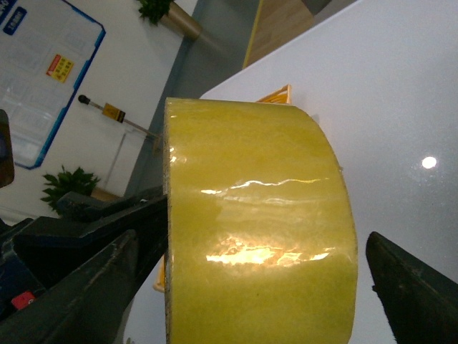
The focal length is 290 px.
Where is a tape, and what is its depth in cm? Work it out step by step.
Pixel: (250, 222)
Edge pixels: (168, 221), (353, 221)
Apparent size = 353 − 168 = 185 px
Actual size ≈ 5.5 cm
Distance from the camera = focal length × actual size ÷ apparent size = 290 × 5.5 ÷ 185 = 8.6 cm
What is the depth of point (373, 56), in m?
0.465
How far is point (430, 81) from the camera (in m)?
0.375
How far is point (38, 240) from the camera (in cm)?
12.3
